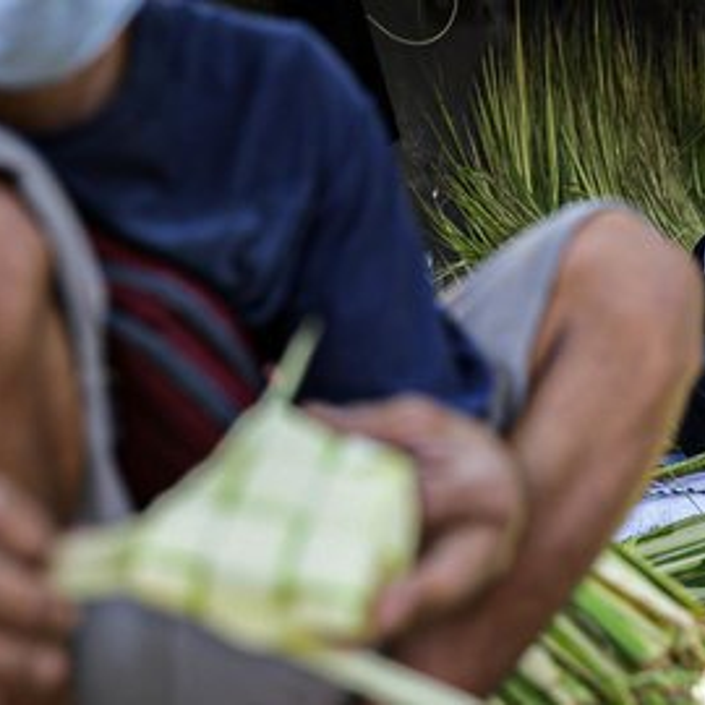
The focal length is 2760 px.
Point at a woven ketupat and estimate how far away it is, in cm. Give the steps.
Pixel: (265, 536)
Edges: (61, 578), (416, 502)
Size in pixels = √((416 − 61)² + (578 − 502)²) = 363 px
Actual size ≈ 16.0 cm
Distance = focal length × actual size ÷ size in pixels = 2760 × 16.0 ÷ 363 = 121.7 cm
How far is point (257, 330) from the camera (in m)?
1.486
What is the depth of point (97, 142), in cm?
142.3
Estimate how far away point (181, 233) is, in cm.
143.5
